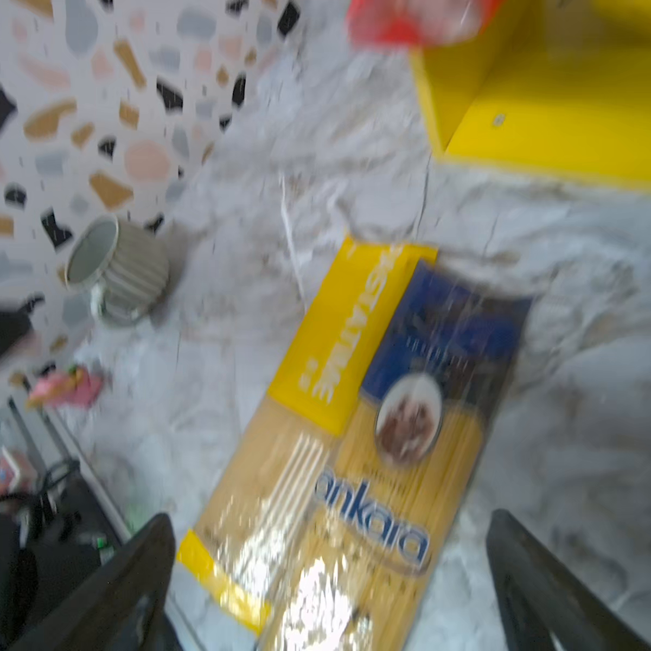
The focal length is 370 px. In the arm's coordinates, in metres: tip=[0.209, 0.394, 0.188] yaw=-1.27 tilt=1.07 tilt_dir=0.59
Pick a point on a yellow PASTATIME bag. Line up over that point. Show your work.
Yellow PASTATIME bag: pixel (236, 546)
Spot straight below the gripper: (445, 541)
Offset right in the image ≈ -0.135 m
Offset up in the image ≈ -0.001 m
Image right, in the arm's axes = (cos(yaw), sin(yaw)) = (cos(-1.27), sin(-1.27)) = (0.296, -0.955)
Image up, in the arm's axes = (-sin(yaw), cos(yaw)) = (0.955, 0.296)
Move = offset right × image right + offset up × image up = -0.135 × (0.296, -0.955) + (-0.001) × (0.955, 0.296) = (-0.041, 0.129) m
New position = tip + move = (0.209, 0.394) + (-0.041, 0.129) = (0.168, 0.523) m
Distance to move = √((-0.041)² + 0.129²) = 0.135 m
Lined up to begin with (within 0.02 m)? 0.135 ≥ 0.02, so no
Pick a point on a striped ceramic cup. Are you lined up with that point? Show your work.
Striped ceramic cup: pixel (116, 263)
Spot straight below the gripper: (445, 541)
Offset right in the image ≈ -0.275 m
Offset up in the image ≈ 0.232 m
Image right, in the arm's axes = (cos(yaw), sin(yaw)) = (cos(-1.27), sin(-1.27)) = (0.296, -0.955)
Image up, in the arm's axes = (-sin(yaw), cos(yaw)) = (0.955, 0.296)
Move = offset right × image right + offset up × image up = -0.275 × (0.296, -0.955) + 0.232 × (0.955, 0.296) = (0.140, 0.331) m
New position = tip + move = (0.209, 0.394) + (0.140, 0.331) = (0.349, 0.725) m
Distance to move = √(0.140² + 0.331²) = 0.359 m
Lined up (within 0.02 m)? 0.359 ≥ 0.02, so no
